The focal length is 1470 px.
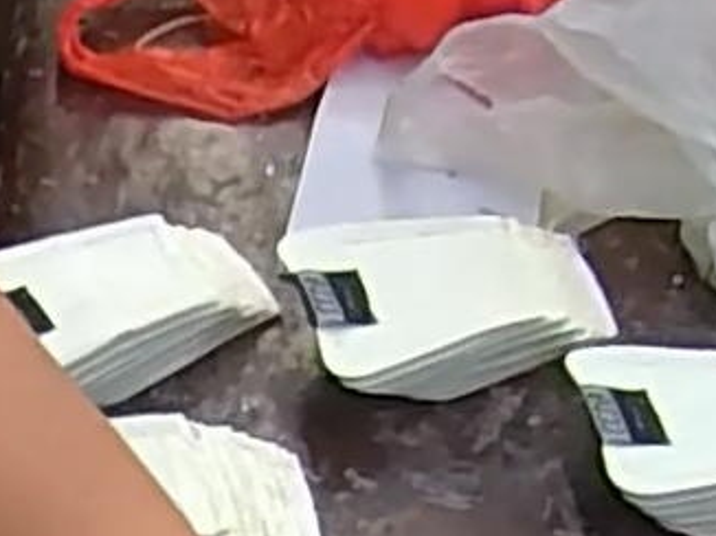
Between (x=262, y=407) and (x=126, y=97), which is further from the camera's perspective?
(x=126, y=97)

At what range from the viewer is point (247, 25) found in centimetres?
86.0

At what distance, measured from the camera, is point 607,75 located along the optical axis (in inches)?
28.17

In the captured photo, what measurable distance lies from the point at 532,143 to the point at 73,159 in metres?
0.246

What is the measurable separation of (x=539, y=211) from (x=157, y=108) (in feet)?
0.750

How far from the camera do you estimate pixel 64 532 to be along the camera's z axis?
10.10 inches

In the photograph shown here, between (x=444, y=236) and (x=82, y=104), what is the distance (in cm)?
25.3

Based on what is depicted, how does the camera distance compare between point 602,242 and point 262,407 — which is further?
point 602,242

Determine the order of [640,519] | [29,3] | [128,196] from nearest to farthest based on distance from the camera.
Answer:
[640,519] → [128,196] → [29,3]

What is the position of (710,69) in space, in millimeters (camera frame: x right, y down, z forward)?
(164, -92, 697)

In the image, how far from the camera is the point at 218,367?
71.1 cm

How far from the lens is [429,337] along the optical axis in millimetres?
662

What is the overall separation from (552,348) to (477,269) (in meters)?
0.050

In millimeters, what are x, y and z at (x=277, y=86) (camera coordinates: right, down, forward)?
(-46, -102, 839)

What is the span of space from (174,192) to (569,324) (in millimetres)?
231

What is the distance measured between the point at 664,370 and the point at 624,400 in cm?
3.4

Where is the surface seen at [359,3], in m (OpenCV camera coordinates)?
(0.000, -0.146, 0.821)

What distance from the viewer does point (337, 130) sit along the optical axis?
81.3 centimetres

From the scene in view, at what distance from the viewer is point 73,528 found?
258 millimetres

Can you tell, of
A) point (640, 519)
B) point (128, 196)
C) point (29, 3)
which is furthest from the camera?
point (29, 3)

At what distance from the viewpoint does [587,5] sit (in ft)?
2.315

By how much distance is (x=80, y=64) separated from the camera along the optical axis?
0.837 meters

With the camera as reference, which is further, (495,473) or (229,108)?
(229,108)
